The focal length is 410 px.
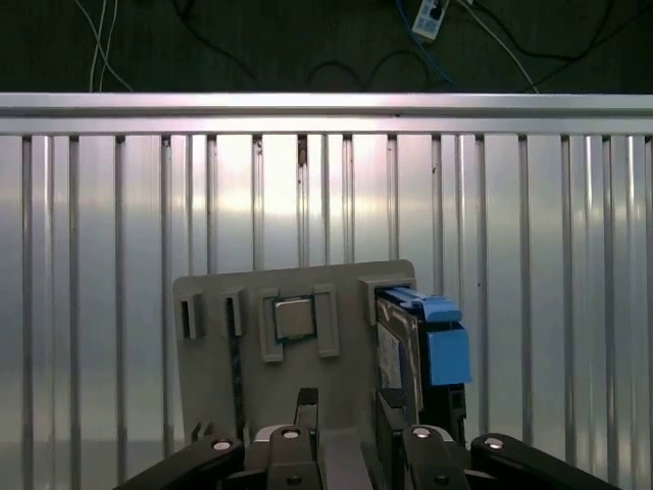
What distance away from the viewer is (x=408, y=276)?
349 millimetres

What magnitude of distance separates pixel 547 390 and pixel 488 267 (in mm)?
123

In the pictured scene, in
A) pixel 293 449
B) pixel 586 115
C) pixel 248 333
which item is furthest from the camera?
pixel 586 115

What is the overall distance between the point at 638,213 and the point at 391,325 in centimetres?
27.9

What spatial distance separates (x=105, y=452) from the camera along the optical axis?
0.347 metres

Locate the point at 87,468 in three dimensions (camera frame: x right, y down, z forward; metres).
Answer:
(-0.205, 0.189, 0.347)

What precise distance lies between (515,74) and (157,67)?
1076 millimetres

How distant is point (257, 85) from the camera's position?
3.918 ft

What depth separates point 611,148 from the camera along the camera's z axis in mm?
367

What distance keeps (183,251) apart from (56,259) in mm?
110

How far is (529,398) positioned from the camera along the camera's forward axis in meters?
0.363

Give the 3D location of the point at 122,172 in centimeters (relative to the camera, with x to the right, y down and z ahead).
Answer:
(-17.8, -6.9, 35.6)

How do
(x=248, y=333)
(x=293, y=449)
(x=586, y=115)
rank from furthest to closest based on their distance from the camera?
(x=586, y=115) → (x=248, y=333) → (x=293, y=449)

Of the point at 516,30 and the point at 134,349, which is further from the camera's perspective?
the point at 516,30

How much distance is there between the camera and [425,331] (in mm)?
200

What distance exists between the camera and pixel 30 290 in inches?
13.67

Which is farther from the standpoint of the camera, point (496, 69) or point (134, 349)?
point (496, 69)

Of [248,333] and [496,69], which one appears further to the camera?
[496,69]

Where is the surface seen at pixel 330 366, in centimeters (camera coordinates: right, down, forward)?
(0.5, 10.0, 34.6)

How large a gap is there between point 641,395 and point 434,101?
1.068 feet

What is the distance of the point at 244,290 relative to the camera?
0.343 metres

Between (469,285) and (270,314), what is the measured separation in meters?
0.178

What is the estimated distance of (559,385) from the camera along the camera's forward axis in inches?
14.21
